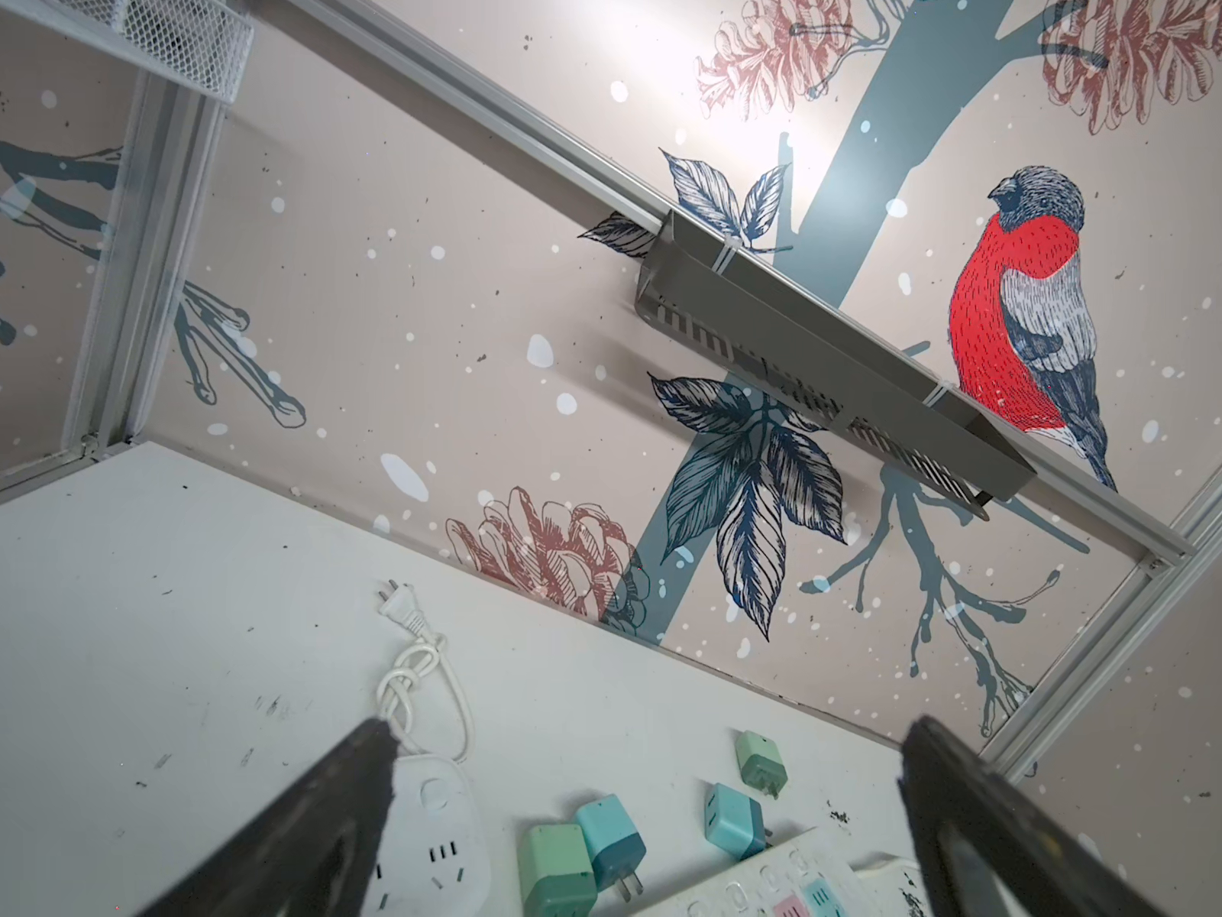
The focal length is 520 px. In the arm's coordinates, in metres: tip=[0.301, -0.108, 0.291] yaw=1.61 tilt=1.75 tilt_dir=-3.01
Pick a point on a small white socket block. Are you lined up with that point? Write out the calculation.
Small white socket block: at (431, 841)
Going straight down, the gripper lands: below the image
Gap right in the image ~ -0.002 m
Gap up in the image ~ 0.161 m
Image right, in the arm's axes = (cos(yaw), sin(yaw)) = (cos(1.61), sin(1.61)) = (-0.039, 0.999)
Image up, in the arm's axes = (-sin(yaw), cos(yaw)) = (-0.999, -0.039)
Move = gap right * image right + gap up * image up = -0.002 * (-0.039, 0.999) + 0.161 * (-0.999, -0.039) = (-0.161, -0.008) m
New position = tip + move = (0.301, -0.108) + (-0.161, -0.008) = (0.140, -0.116) m
Distance to move = sqrt((-0.161)**2 + (-0.008)**2) = 0.161 m
Lined up (within 0.02 m)? 0.161 >= 0.02, so no
